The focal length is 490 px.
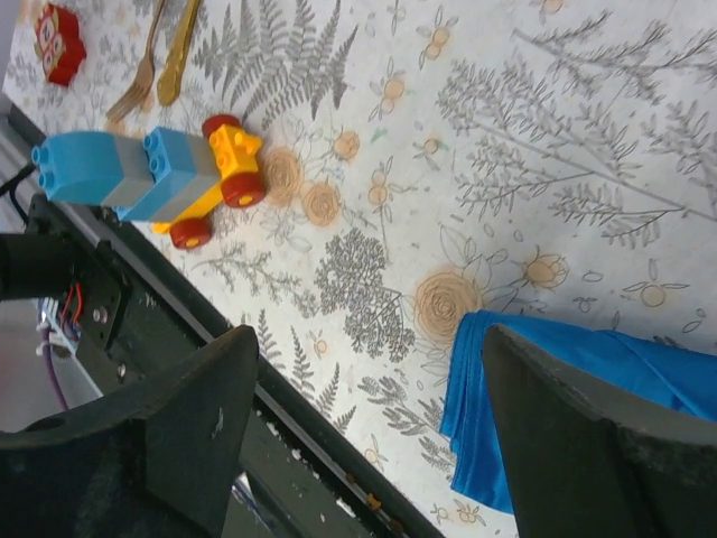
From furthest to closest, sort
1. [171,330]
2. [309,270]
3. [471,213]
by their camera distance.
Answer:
[171,330] > [309,270] > [471,213]

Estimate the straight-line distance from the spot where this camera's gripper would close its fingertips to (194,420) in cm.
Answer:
6.4

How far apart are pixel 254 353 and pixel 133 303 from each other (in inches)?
12.90

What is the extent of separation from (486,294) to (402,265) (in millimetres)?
52

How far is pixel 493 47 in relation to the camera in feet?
0.80

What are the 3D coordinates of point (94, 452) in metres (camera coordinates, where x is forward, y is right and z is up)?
(0.064, -0.035, -0.024)

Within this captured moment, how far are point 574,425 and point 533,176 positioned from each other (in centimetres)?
17.5

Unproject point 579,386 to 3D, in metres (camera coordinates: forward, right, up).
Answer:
(0.091, 0.043, -0.023)

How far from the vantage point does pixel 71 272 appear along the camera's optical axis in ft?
1.51

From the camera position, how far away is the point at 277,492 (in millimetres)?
334

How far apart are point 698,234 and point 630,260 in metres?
0.03

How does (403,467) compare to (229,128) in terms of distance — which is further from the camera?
(229,128)

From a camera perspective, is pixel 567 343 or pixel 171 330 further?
pixel 171 330

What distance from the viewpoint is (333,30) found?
0.30 metres

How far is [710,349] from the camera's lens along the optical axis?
193 mm

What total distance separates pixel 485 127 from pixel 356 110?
83 millimetres

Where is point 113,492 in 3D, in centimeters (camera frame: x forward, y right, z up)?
(6.9, -3.5, -3.2)

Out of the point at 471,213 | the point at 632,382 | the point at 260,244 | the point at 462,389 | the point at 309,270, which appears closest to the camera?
the point at 632,382

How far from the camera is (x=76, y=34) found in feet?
1.57

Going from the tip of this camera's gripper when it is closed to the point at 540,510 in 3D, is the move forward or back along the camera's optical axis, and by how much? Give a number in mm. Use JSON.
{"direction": "back", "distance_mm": 51}

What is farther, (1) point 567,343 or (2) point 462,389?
(2) point 462,389

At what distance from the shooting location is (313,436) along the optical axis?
32.2 centimetres

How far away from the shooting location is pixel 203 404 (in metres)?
0.10

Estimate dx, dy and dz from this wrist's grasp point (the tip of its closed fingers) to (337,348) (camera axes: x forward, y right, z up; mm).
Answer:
(154, -16, -29)

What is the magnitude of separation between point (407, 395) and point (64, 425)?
21.8 cm

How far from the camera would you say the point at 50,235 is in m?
0.46

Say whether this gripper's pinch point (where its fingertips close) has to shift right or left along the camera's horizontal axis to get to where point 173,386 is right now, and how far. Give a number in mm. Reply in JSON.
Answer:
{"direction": "left", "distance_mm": 40}
